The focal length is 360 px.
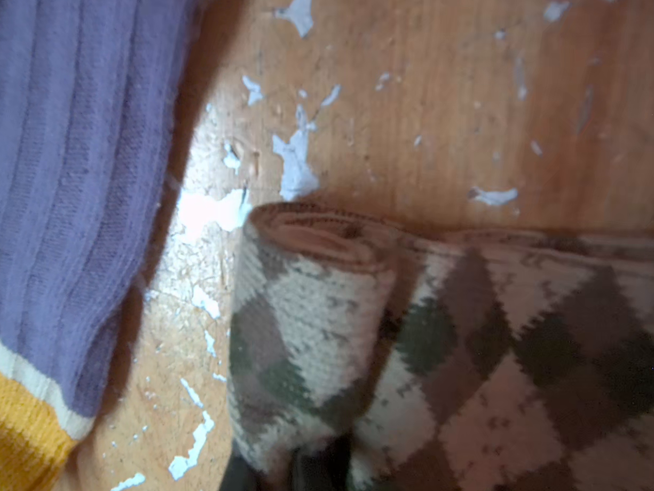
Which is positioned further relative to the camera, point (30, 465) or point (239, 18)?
point (30, 465)

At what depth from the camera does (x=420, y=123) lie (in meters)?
0.08

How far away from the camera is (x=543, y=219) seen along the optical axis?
0.284 ft

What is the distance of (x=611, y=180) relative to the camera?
0.08 m

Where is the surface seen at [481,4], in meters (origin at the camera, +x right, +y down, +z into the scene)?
(0.030, -0.046, 0.077)

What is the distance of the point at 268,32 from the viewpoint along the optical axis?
82 millimetres

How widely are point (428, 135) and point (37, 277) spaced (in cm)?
11.3

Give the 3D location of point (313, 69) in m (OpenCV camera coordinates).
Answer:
(-0.004, -0.038, 0.083)

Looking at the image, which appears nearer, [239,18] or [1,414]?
[239,18]

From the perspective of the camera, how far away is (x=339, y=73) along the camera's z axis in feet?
0.27

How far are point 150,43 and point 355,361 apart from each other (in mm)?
77

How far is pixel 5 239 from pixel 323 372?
0.329 feet

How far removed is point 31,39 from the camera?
0.08 meters

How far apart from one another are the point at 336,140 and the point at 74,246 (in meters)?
0.08

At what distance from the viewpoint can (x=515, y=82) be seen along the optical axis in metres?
0.08

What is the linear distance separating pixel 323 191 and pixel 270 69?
0.03 m

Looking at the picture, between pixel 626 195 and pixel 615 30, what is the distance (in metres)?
0.03

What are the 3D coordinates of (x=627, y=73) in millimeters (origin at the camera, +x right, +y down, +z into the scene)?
(57, -31, 78)

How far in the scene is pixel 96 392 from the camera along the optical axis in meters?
0.10

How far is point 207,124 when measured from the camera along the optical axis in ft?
0.29

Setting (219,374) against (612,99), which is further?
(219,374)
